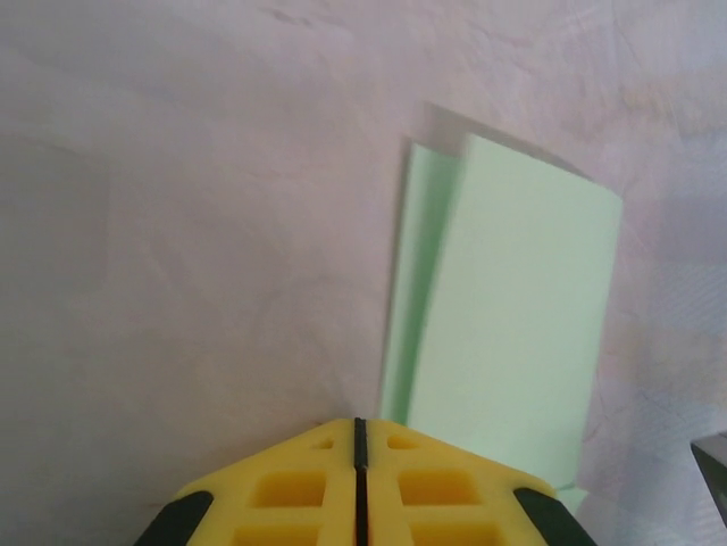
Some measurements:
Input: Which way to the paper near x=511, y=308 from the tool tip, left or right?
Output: Hmm, right.
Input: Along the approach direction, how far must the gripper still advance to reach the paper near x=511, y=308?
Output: About 4.3 centimeters along the axis.
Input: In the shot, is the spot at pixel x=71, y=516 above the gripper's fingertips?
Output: No.
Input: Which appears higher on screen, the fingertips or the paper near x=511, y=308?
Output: In the picture, the paper near x=511, y=308 appears higher than the fingertips.
